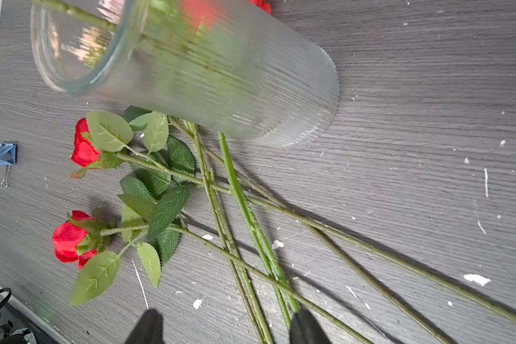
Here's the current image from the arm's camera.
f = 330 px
How far is it from the fingertips to the loose flowers at [154, 195]?
[A] 150 millimeters
[B] 270 millimeters
[B]
